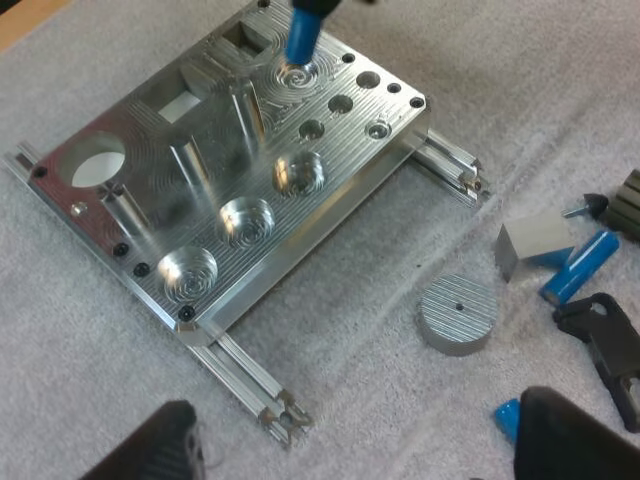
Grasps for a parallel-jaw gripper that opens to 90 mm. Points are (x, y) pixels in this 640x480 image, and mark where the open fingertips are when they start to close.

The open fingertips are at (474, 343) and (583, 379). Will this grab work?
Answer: No

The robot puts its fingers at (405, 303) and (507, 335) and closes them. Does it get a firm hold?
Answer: Yes

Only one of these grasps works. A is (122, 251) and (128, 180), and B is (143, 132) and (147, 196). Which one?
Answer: A

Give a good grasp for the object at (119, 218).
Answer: [[122, 238], [133, 192]]

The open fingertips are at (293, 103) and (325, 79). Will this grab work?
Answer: No

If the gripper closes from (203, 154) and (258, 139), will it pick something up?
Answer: No

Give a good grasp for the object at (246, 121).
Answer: [[222, 123], [275, 109]]

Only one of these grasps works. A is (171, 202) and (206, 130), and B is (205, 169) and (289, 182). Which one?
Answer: A

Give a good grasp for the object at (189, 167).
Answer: [[166, 177], [218, 155]]

